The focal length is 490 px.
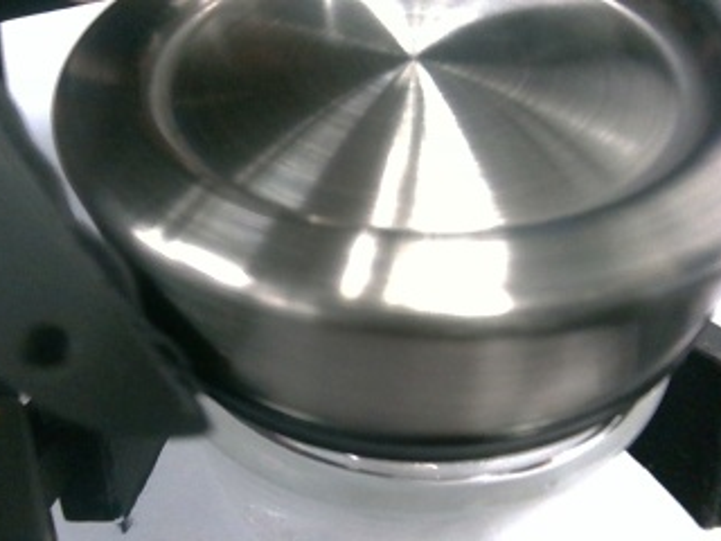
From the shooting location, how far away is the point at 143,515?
0.493 ft

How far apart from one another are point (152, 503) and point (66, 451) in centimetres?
10.3

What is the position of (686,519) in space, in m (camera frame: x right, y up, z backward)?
(0.096, -0.073, -0.148)

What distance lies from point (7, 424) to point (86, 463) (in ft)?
0.04

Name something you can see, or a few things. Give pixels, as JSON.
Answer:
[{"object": "clear jar", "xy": [404, 479]}, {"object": "lid", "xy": [426, 170]}]

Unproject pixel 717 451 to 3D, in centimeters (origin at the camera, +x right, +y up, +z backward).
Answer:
(5.1, -2.6, -7.2)

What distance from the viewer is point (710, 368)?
0.07m

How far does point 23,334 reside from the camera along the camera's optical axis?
0.179 ft

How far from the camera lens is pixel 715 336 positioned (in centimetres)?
7.6

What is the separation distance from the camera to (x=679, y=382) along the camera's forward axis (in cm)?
7.7

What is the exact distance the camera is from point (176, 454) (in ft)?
0.53

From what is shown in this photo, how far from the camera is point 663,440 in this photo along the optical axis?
81 mm

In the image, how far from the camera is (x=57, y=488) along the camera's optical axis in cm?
6.6

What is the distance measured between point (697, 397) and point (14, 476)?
0.09 metres
